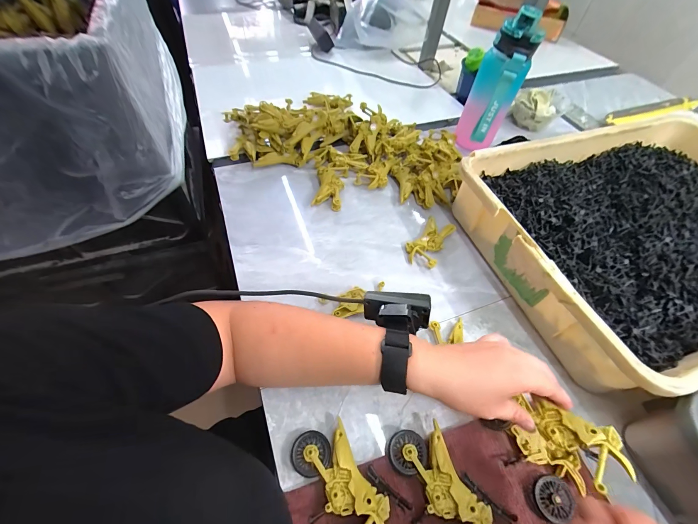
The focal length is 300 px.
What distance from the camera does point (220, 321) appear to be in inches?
11.35

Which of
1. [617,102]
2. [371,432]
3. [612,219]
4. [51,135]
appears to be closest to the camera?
[371,432]

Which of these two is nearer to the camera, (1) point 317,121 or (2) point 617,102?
(1) point 317,121

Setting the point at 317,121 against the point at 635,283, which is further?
the point at 317,121

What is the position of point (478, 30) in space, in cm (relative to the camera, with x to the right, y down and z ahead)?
(47.0, -84.1, 107.6)

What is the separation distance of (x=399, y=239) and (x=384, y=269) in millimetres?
65

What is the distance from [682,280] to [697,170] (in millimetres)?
289

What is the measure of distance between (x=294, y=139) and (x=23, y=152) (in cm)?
35.0

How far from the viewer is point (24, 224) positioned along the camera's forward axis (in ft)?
1.38

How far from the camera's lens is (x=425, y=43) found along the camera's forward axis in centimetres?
78.1

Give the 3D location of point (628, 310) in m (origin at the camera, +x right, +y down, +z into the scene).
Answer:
(0.348, 0.060, 0.368)

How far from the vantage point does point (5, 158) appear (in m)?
0.36

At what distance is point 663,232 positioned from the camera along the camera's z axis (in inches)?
16.60

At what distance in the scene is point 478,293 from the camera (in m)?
0.42

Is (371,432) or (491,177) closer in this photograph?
(371,432)

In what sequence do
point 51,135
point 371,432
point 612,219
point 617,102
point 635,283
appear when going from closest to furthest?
1. point 371,432
2. point 51,135
3. point 635,283
4. point 612,219
5. point 617,102

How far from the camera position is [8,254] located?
0.44 m

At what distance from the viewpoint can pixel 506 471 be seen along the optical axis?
0.985ft

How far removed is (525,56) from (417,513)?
2.066 feet

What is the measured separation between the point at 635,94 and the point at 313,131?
3.090 feet

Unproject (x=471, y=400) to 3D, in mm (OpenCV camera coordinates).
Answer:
(105, 119, 255)

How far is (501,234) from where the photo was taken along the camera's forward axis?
0.41 m

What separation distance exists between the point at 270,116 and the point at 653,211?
0.63 metres
